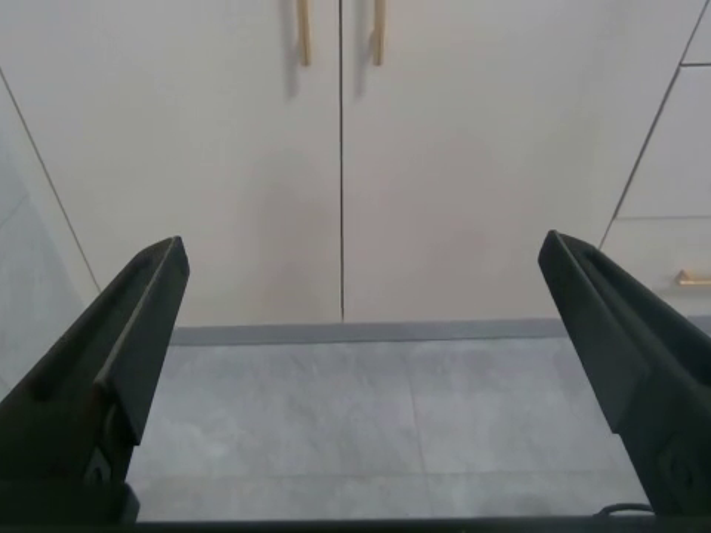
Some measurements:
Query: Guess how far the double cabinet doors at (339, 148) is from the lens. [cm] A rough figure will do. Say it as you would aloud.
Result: sixty-three centimetres
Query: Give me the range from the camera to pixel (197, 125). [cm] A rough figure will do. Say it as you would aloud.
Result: fifty-nine centimetres
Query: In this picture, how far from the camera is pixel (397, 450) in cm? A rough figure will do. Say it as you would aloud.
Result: eighty-one centimetres
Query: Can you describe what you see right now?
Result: I see my two dark gripper fingers in front of closed white cabinet doors with gold handles, above a grey tiled floor.
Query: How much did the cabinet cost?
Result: I can't tell from the photo.
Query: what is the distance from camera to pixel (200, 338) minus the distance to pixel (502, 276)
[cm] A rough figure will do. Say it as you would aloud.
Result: thirteen centimetres
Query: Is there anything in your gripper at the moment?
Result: No, it's empty.
